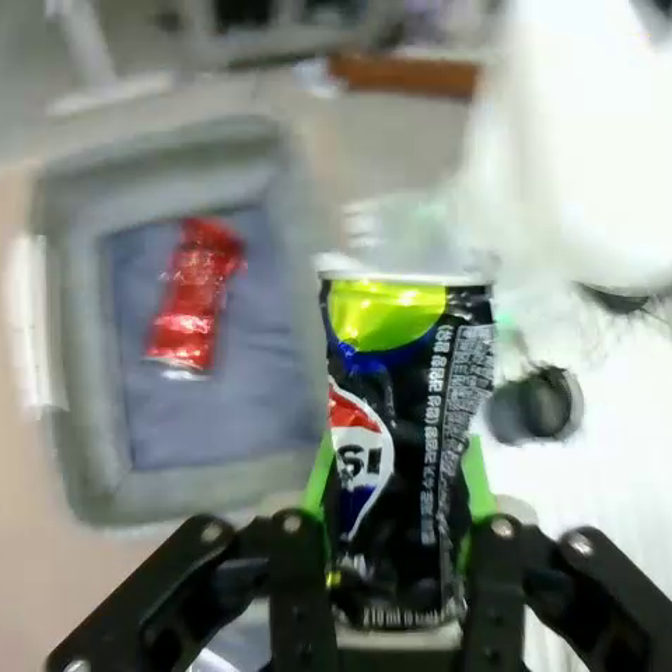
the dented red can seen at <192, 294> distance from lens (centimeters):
38.2
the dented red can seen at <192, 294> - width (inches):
1.9
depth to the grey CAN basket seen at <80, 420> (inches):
13.8
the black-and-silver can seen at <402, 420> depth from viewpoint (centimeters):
12.4
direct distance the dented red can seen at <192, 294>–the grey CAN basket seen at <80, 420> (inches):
5.3
